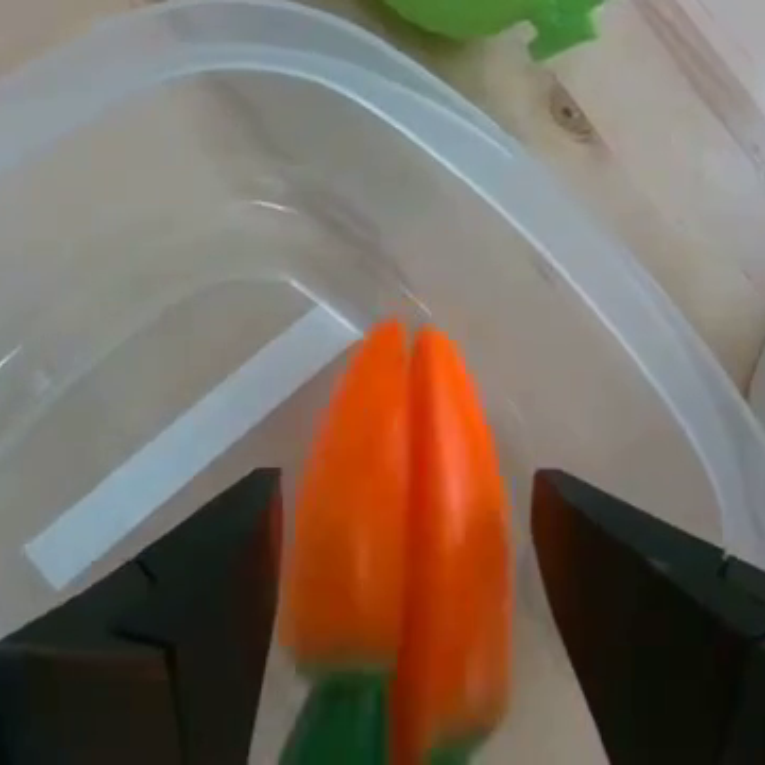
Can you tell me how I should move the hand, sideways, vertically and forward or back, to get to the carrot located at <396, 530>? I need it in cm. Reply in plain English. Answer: Seen from the gripper's frame, the fingertips reach the carrot located at <396, 530> by moving 0.5 cm to the left, 0.4 cm down and 0.3 cm back.
